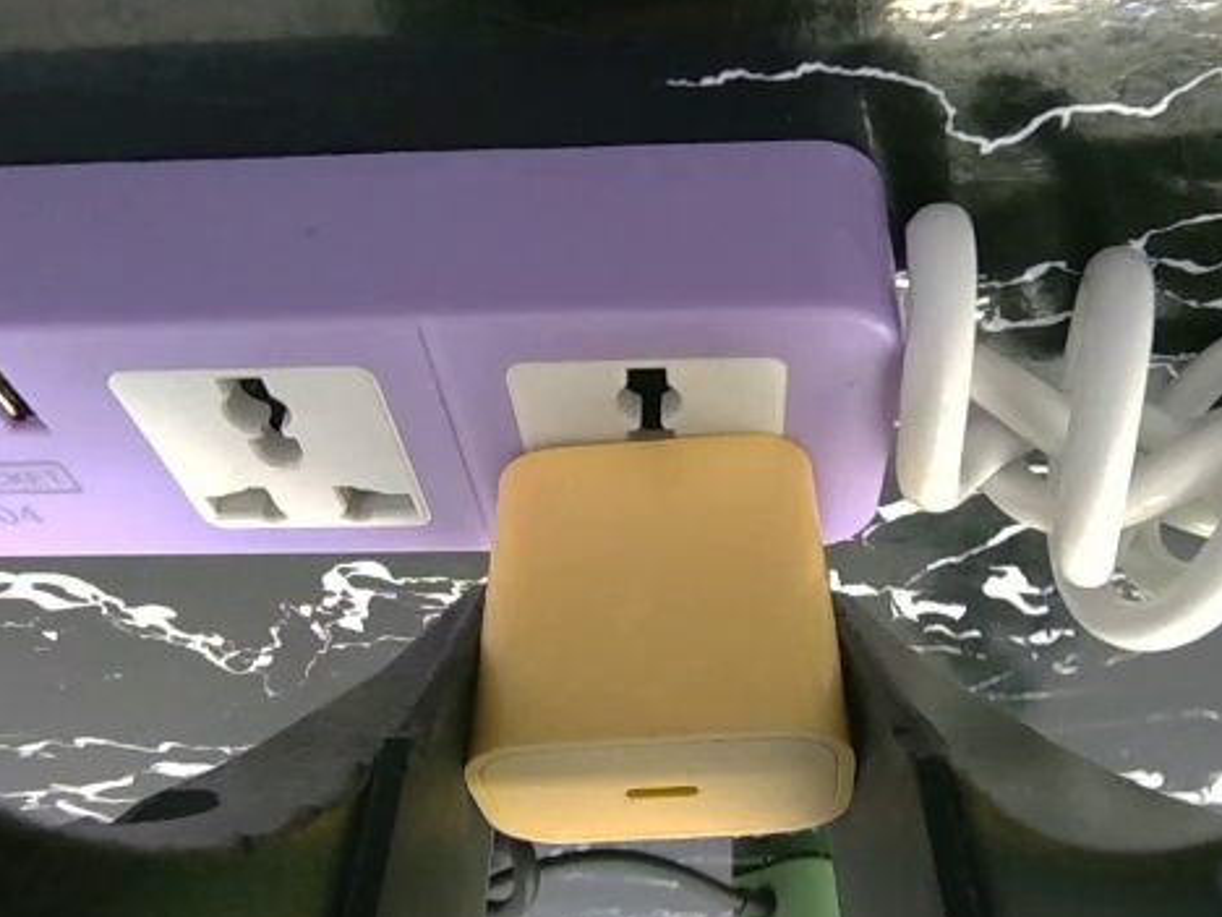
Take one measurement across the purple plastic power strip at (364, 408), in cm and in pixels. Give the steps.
True size ~ 5.5 cm
Edges: (357, 157), (368, 549)
Apparent size = sqrt((368 - 357)**2 + (549 - 157)**2) = 392 px
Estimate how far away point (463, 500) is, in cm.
14.3
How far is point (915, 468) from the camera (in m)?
0.131
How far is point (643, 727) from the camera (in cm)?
11.0
